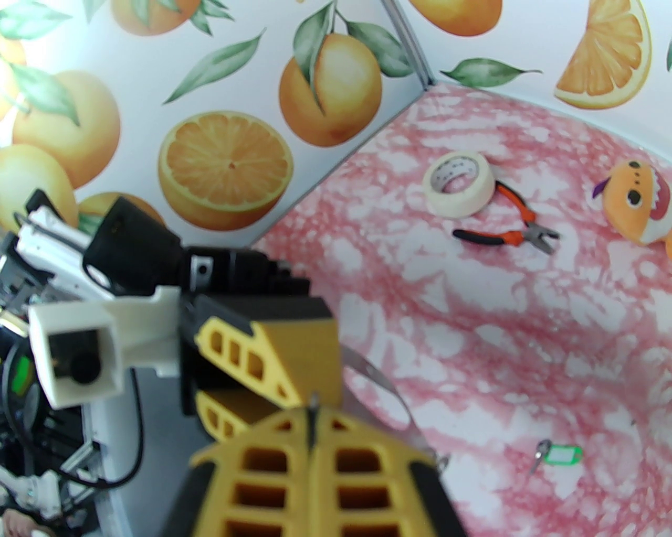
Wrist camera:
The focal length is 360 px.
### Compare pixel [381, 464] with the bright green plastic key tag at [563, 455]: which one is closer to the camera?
Pixel [381, 464]

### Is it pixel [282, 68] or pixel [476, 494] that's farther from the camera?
Pixel [282, 68]

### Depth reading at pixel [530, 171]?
Roughly 47.4 centimetres

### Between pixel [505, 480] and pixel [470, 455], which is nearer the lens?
Pixel [505, 480]

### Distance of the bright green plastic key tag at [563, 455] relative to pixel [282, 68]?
Roughly 80.7 centimetres

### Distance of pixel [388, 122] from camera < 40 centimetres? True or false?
False

